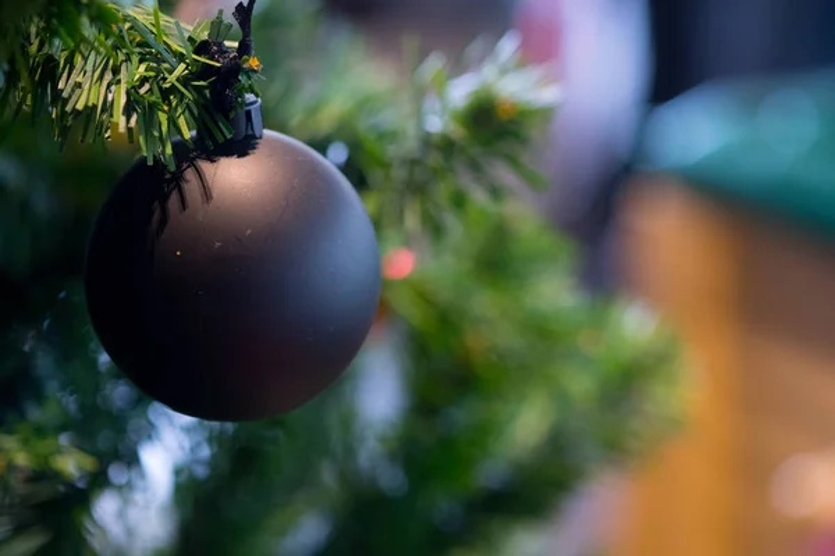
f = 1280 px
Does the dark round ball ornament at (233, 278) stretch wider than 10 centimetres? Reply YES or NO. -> NO.
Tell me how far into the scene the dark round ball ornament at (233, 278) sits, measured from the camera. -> 27.6 centimetres.
